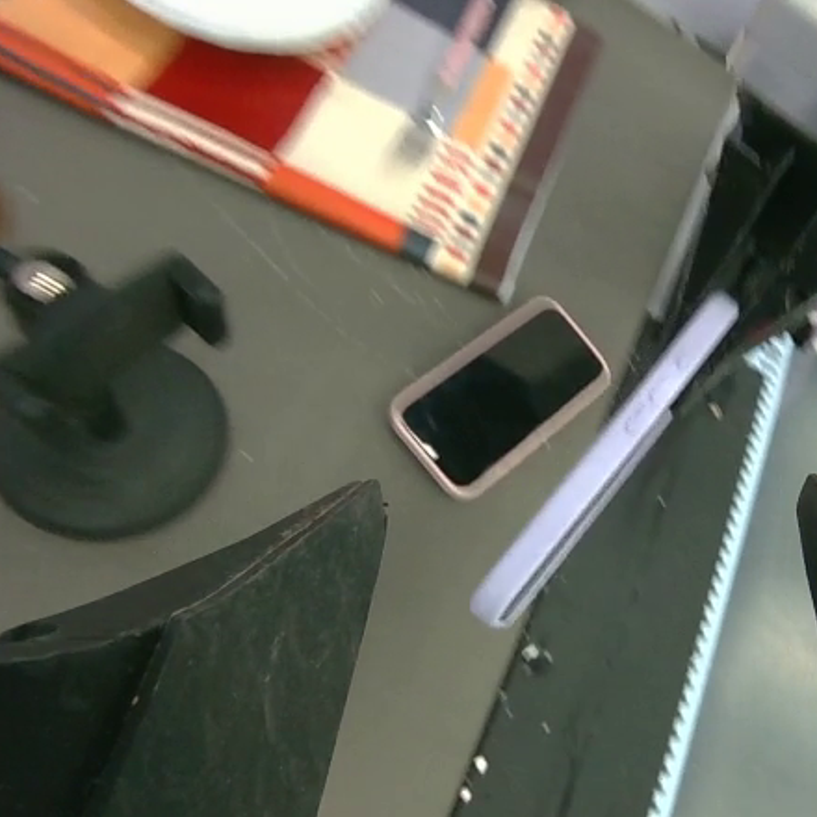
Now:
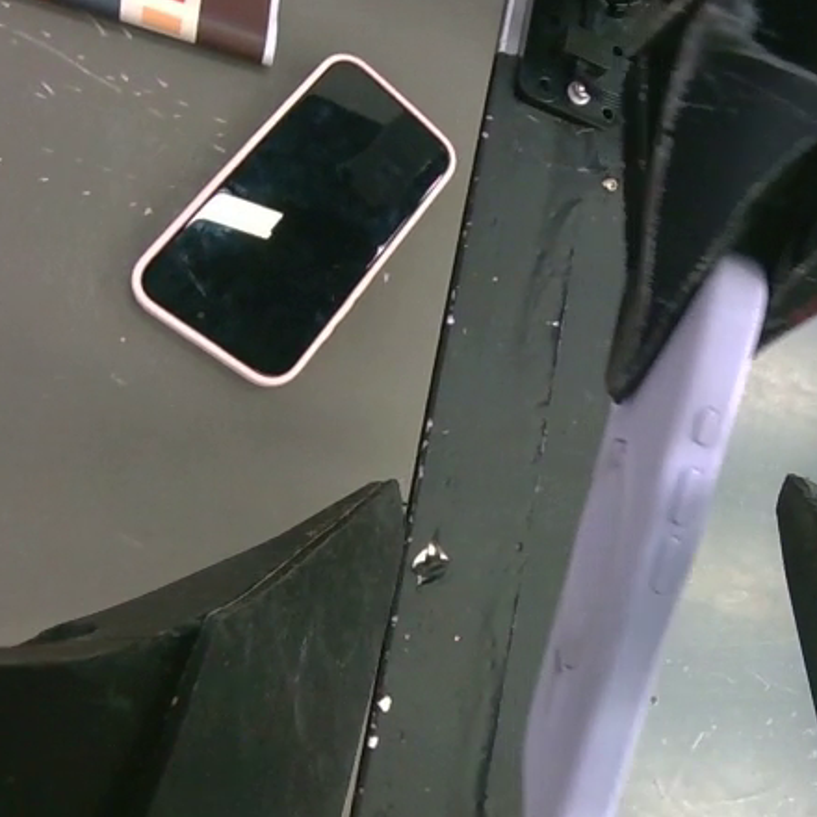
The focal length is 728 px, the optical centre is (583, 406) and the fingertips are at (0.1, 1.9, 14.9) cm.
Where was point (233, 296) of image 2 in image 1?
[449, 431]
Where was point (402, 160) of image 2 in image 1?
[569, 368]
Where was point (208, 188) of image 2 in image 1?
[453, 368]
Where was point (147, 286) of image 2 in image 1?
[402, 418]
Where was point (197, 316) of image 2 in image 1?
[426, 441]
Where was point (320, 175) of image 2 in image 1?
[516, 368]
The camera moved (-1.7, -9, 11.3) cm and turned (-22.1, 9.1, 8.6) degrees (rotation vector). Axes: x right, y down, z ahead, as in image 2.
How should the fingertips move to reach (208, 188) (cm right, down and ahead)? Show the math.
In image 1: (453, 368)
Lens distortion: small
With the camera's turn undone = (453, 368) rotated by (22.1, -9.1, -8.6) degrees = (280, 90)
Parallax in y = 90 - 188 = -98 px
Pixels from centre = 90 - 406 = -316 px
Depth = (focal length × move down - pixels from centre × move ahead) / parallax = (728 × (-9) - (-316) × 11.3) / (-98) = (-6552 - (-3570.8)) / (-98) = -2981.2 / (-98) = 30.4 cm
Right of the camera ≈ -15.8 cm
Down from the camera ≈ -9.2 cm
From the fingertips = (right, down, depth) - fingertips = (-15.8, -9.2, 30.4) - (0.1, 1.9, 14.9) = (-15.9, -11.1, 15.5) cm
Between the fingers? no
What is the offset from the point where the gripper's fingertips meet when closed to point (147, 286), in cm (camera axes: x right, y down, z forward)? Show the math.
In image 1: (402, 418)
Lens distortion: small
With the camera's turn undone = (402, 418) rotated by (22.1, -9.1, -8.6) degrees = (237, 158)
Parallax in y = 158 - 286 = -128 px
Pixels from centre = 158 - 406 = -248 px
Depth = (focal length × move down - pixels from centre × move ahead) / parallax = (728 × (-9) - (-248) × 11.3) / (-128) = (-6552 - (-2802.4)) / (-128) = -3749.6 / (-128) = 29.3 cm
Right of the camera ≈ -17.8 cm
Down from the camera ≈ -4.9 cm
From the fingertips = (right, down, depth) - fingertips = (-17.8, -4.9, 29.3) - (0.1, 1.9, 14.9) = (-17.9, -6.8, 14.4) cm
Between the fingers? no
